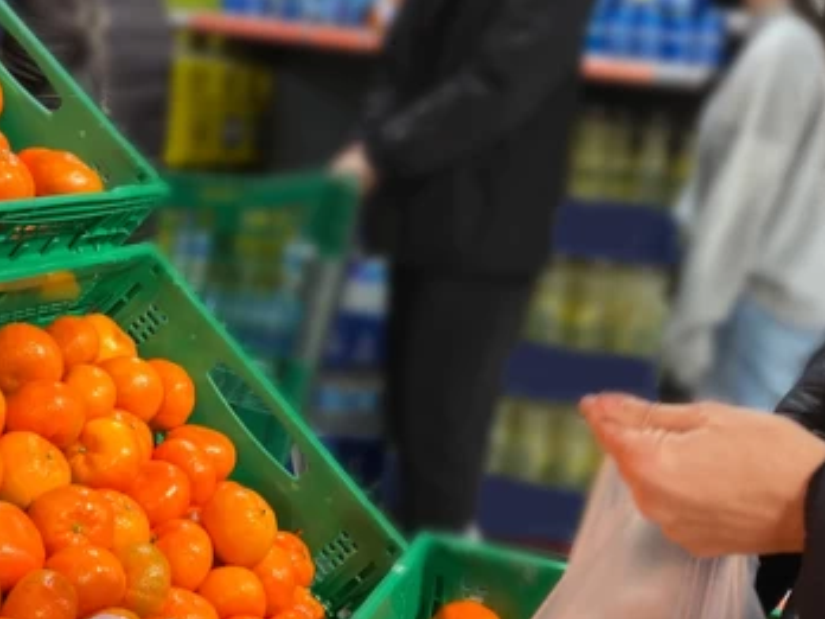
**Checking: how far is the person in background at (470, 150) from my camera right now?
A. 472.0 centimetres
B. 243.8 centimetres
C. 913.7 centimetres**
A. 472.0 centimetres

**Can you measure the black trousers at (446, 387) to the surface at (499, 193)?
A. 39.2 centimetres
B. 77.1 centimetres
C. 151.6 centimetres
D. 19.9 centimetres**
A. 39.2 centimetres

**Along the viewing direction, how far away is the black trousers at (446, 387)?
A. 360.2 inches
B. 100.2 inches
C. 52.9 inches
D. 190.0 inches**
D. 190.0 inches

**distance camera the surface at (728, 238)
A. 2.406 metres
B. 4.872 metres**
B. 4.872 metres

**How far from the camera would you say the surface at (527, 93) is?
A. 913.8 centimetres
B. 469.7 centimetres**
B. 469.7 centimetres

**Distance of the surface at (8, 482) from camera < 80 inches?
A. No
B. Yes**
A. No

